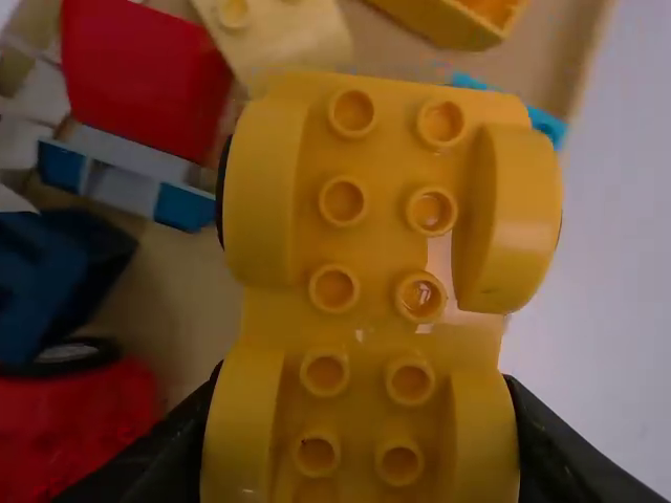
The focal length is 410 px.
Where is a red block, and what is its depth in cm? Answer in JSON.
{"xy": [148, 78], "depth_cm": 9.8}
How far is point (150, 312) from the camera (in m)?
0.129
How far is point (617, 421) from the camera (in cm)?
13.6
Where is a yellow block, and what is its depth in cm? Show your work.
Position in the image: (362, 392)
Endpoints: (246, 286), (518, 307)
Span in pixels = sqrt((518 - 246)^2 + (307 - 286)^2) = 273 px
Real span: about 4.8 cm
Depth = focal length * real span / span in pixels = 410 * 4.8 / 273 = 7.2 cm
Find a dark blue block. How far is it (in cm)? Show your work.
Position in the image: (61, 165)
Endpoints: (38, 160), (82, 175)
Span in pixels = sqrt((82 - 38)^2 + (175 - 160)^2) = 46 px
Real span: about 1.2 cm
Depth = focal length * real span / span in pixels = 410 * 1.2 / 46 = 10.7 cm
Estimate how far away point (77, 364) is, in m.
0.108
